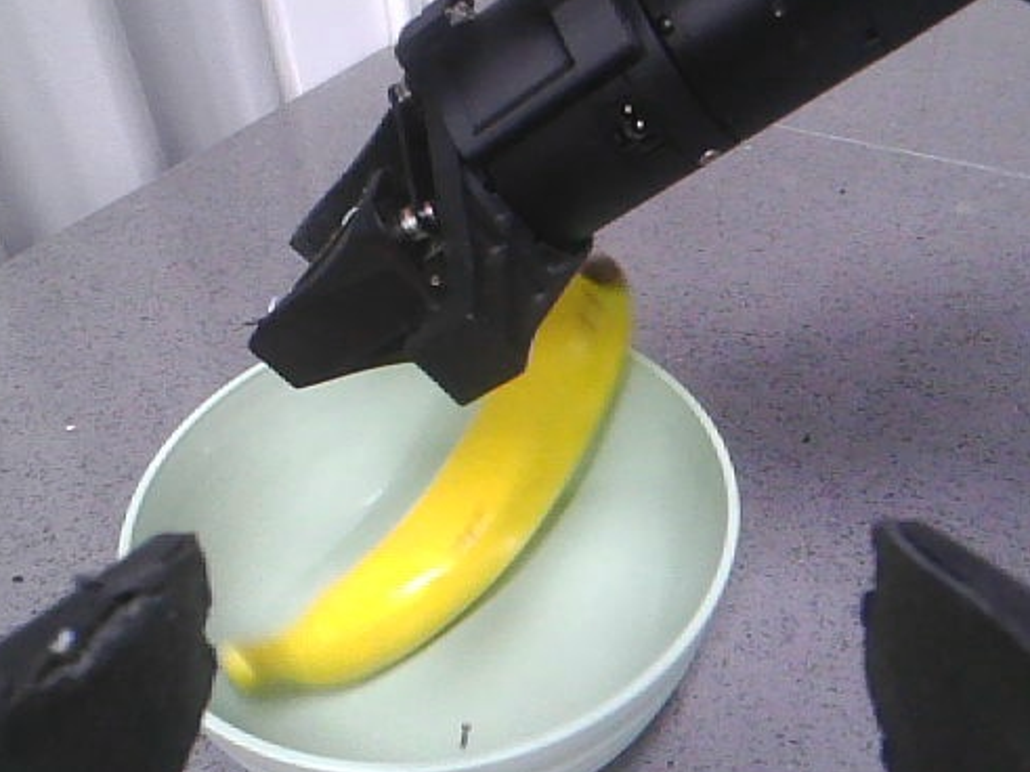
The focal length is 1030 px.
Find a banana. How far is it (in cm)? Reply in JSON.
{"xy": [515, 460], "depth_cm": 36.5}
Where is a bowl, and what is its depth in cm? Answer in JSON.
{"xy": [515, 705], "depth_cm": 36.3}
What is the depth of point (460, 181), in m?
0.254
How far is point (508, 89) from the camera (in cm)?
25.0
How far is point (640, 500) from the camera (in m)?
0.387
